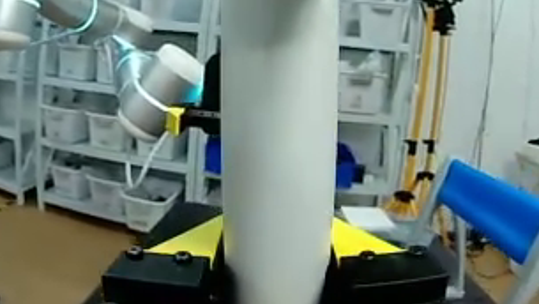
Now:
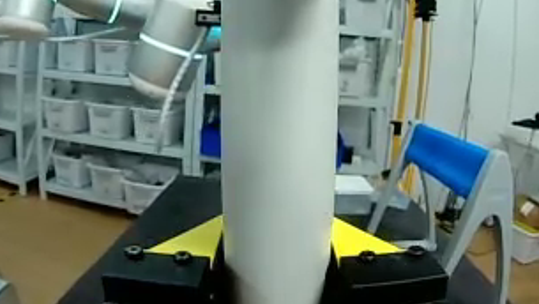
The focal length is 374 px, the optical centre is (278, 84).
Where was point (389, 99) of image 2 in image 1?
[404, 117]
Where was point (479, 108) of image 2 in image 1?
[495, 126]
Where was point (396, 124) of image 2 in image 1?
[411, 143]
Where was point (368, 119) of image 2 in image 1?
[381, 136]
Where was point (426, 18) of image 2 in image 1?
[444, 32]
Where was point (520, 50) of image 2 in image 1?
[537, 65]
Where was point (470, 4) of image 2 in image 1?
[488, 17]
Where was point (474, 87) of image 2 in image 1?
[490, 103]
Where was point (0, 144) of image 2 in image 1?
out of view
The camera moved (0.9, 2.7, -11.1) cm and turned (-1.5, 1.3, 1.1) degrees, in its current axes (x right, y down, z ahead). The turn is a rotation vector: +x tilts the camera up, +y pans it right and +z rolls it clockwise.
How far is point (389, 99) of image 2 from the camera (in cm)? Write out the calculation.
Match in image 1: (404, 117)
Lens distortion: too large to triangulate
Estimated depth ≈ 216.0 cm
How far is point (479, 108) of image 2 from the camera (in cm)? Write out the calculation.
Match in image 1: (495, 126)
Lens distortion: too large to triangulate
Estimated depth ≈ 271.0 cm
